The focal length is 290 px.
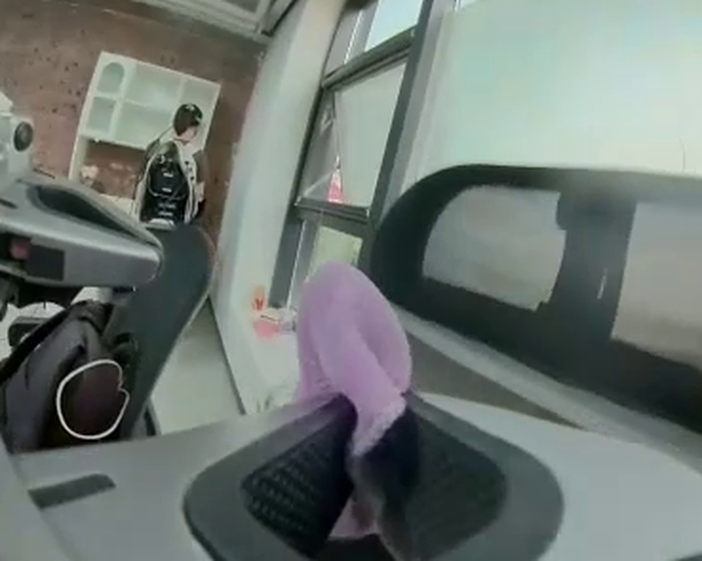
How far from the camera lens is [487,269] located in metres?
0.252

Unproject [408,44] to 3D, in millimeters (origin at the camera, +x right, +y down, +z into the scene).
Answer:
(222, -976, 947)

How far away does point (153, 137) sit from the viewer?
6.250 ft

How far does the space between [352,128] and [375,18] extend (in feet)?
2.741

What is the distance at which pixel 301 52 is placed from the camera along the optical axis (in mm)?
1456

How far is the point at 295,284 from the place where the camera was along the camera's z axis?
73.71 inches

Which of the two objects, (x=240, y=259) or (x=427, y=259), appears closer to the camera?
(x=427, y=259)

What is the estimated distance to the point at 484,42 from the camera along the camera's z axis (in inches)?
28.45

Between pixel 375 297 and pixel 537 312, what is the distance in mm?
181

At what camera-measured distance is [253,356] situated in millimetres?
1289

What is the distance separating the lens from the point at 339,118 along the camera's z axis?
1.607 meters

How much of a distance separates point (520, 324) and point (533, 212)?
102 mm

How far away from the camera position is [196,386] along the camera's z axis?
1.447 metres

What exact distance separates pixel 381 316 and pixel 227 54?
307.8 centimetres

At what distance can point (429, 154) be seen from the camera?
3.135 ft

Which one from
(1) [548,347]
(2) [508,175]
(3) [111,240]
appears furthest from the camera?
(2) [508,175]

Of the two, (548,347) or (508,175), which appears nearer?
(548,347)

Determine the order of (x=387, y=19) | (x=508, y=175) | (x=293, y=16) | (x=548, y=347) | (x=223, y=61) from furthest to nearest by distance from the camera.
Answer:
(x=223, y=61)
(x=293, y=16)
(x=387, y=19)
(x=508, y=175)
(x=548, y=347)

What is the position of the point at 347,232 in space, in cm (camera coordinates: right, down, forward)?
(-1.8, -20.9, 124.7)

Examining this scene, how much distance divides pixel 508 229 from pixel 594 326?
112 mm

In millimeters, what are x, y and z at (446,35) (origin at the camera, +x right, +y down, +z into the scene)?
(360, -960, 854)

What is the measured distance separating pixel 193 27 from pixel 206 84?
2.192ft
